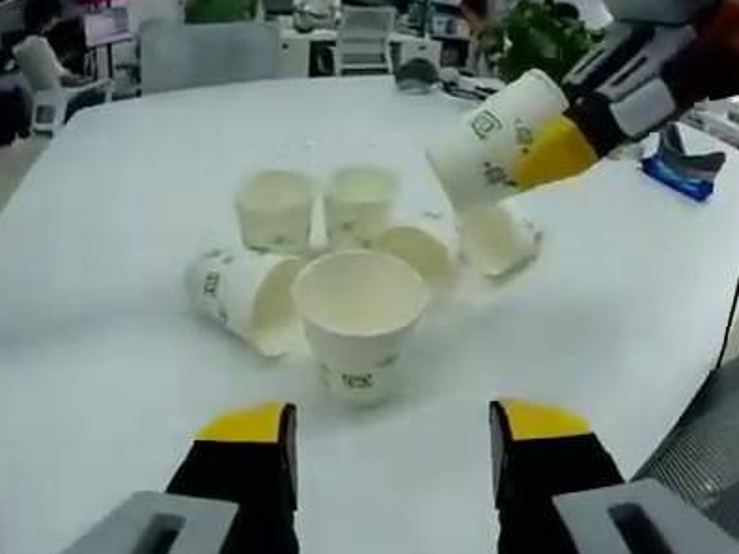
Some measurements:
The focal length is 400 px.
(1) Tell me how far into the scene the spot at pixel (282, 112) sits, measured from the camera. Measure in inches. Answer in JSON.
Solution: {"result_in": 30.6}
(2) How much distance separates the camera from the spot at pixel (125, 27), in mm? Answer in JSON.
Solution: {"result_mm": 1954}
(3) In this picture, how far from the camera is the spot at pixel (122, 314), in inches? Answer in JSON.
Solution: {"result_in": 11.8}
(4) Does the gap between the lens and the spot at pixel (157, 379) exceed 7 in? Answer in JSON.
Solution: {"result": true}
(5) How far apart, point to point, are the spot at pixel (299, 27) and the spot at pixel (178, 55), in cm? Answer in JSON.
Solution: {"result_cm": 263.2}
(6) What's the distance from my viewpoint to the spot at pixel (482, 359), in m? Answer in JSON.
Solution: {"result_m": 0.295}
